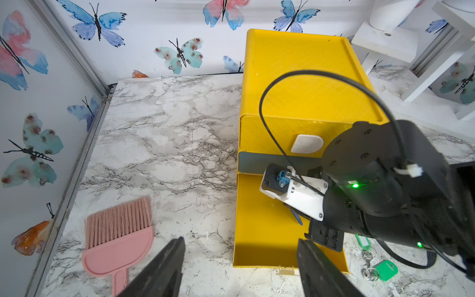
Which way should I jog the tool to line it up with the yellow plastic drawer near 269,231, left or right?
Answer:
right
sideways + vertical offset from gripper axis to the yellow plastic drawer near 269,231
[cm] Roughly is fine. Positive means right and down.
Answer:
6, 20
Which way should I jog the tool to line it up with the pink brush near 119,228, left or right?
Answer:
left
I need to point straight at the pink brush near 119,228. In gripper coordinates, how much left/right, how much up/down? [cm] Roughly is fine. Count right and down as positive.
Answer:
-24, 19
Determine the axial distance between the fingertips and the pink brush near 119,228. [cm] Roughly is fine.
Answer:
17
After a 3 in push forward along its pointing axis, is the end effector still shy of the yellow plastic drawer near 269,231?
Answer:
Yep
